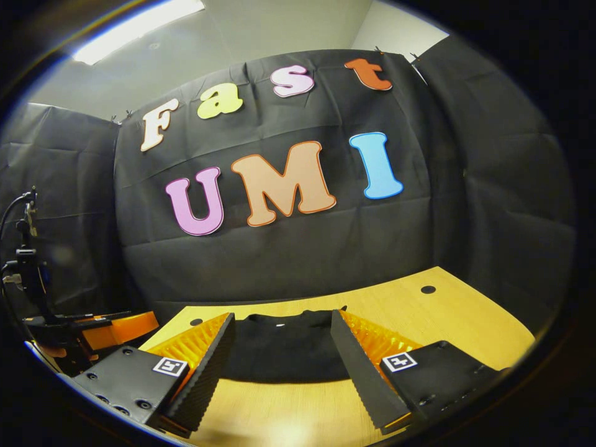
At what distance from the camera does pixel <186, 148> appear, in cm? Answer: It's 76.2 centimetres away.
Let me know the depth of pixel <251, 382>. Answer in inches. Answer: 11.1 inches.
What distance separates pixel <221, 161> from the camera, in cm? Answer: Looks like 75.9 centimetres.
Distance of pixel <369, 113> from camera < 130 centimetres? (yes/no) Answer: Yes.
